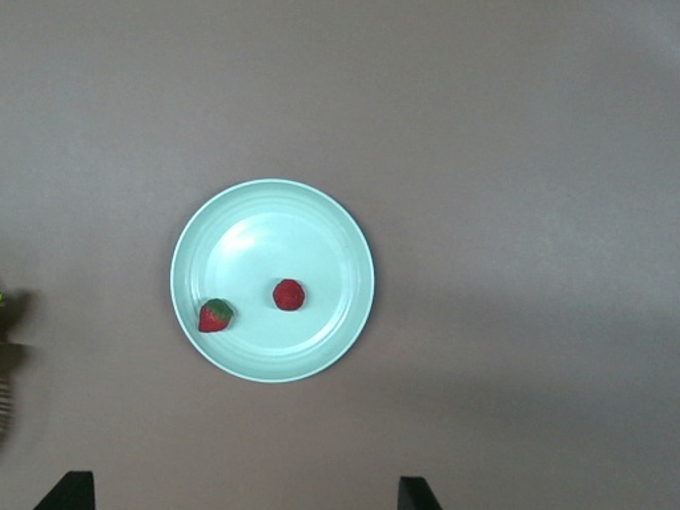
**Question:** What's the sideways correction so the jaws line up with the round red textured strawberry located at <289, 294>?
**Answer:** Right 1.9 cm

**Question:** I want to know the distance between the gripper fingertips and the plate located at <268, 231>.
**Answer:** About 37.7 cm

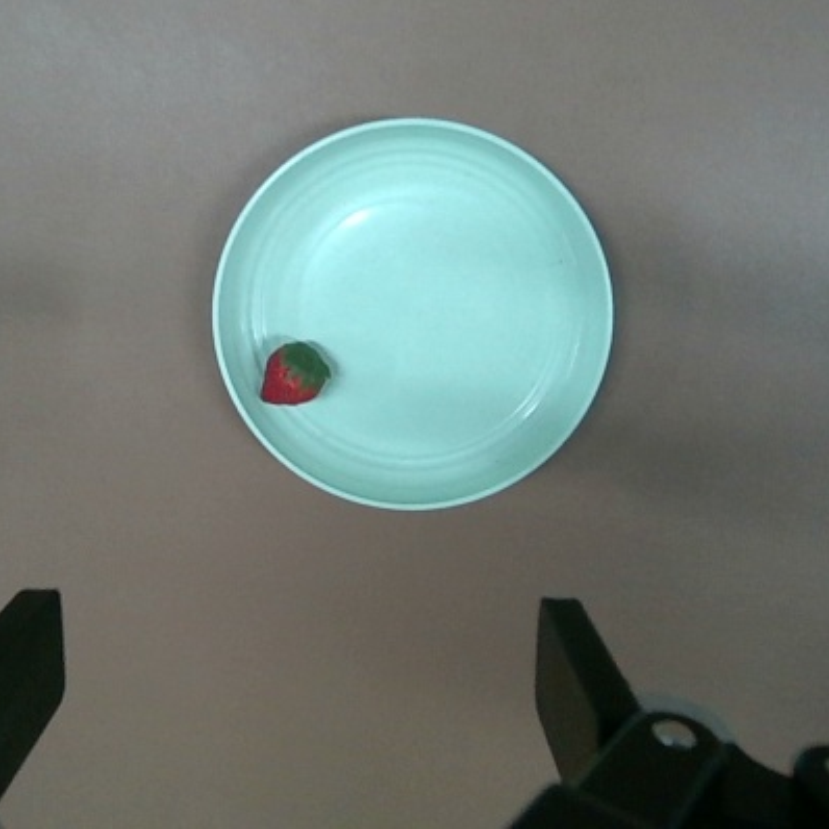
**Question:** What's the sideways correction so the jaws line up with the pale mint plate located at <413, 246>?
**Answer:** Right 4.1 cm

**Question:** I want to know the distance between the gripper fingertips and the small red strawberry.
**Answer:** About 24.8 cm

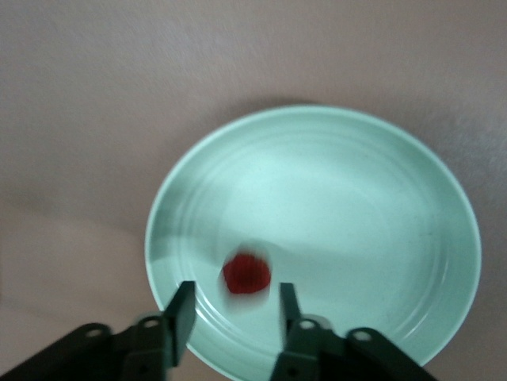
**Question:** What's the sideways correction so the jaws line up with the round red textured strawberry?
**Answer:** Right 0.5 cm

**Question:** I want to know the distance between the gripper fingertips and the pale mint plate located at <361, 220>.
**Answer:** About 9.4 cm

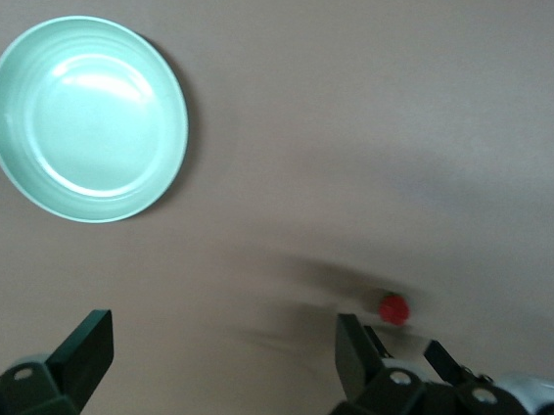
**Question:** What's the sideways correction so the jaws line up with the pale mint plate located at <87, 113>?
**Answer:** Left 15.3 cm

